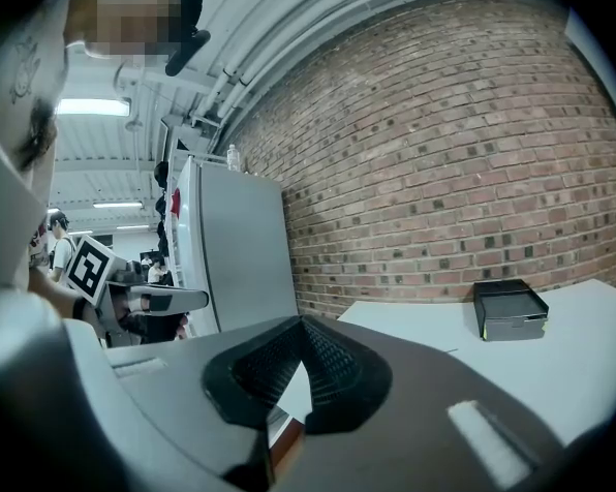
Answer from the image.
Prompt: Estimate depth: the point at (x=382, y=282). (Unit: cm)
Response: 68.5 centimetres

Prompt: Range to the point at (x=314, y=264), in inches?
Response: 36.6 inches

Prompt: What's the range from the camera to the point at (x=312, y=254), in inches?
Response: 36.7 inches

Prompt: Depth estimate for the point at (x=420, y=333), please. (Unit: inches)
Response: 15.7 inches

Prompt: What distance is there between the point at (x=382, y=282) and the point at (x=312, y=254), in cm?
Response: 42.3 centimetres

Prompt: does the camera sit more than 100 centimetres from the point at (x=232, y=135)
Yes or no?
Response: yes

